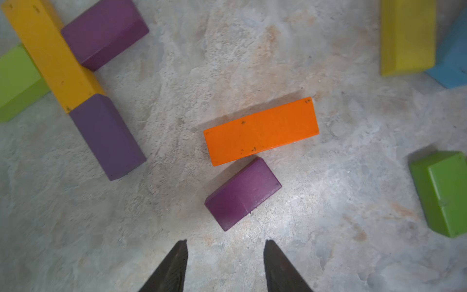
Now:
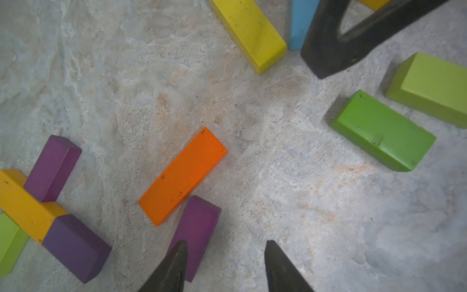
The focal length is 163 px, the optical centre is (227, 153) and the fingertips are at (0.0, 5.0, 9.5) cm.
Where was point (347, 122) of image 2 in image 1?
[433, 173]
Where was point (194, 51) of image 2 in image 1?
[334, 2]
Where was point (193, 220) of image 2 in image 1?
[254, 180]
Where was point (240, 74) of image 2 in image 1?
[364, 63]
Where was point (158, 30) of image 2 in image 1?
out of view
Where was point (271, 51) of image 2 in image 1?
[416, 63]
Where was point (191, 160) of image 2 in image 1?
[280, 123]
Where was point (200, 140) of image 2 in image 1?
[300, 108]
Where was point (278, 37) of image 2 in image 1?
[431, 55]
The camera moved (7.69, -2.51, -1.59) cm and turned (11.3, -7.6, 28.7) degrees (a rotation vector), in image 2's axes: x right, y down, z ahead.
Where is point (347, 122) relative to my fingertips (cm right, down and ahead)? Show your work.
Same point in image 1: (433, 173)
Lens distortion: small
Without the rotation = (433, 173) rotated by (-11.3, 7.6, -28.7) degrees = (483, 84)
Disparity in x = 483 - 347 = 136 px
Pixels from centre = 483 - 227 = 256 px
Depth = (focal length * move right - pixels from centre * move ahead) / disparity = (163 * 7.69 - 256 * (-1.59)) / 136 = (1253.47 - (-407.04)) / 136 = 1660.51 / 136 = 12.2 cm
Right of the camera ≈ 9.1 cm
Down from the camera ≈ -2.2 cm
Offset = (right, down, depth) - fingertips = (9.1, -2.2, 12.2) - (0.0, 5.0, 9.5) = (9.1, -7.2, 2.7) cm
Between the fingers? no
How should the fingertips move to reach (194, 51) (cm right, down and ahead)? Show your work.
Same point in image 1: (334, 2)
Lens distortion: small
Without the rotation = (334, 2) rotated by (-11.3, 7.6, -28.7) degrees = (273, 14)
Disparity in x = 273 - 194 = 79 px
Pixels from centre = 273 - 227 = 46 px
Depth = (focal length * move right - pixels from centre * move ahead) / disparity = (163 * 7.69 - 46 * (-1.59)) / 79 = (1253.47 - (-73.14)) / 79 = 1326.61 / 79 = 16.8 cm
Right of the camera ≈ -3.3 cm
Down from the camera ≈ -9.8 cm
Offset = (right, down, depth) - fingertips = (-3.3, -9.8, 16.8) - (0.0, 5.0, 9.5) = (-3.3, -14.8, 7.3) cm
Between the fingers? no
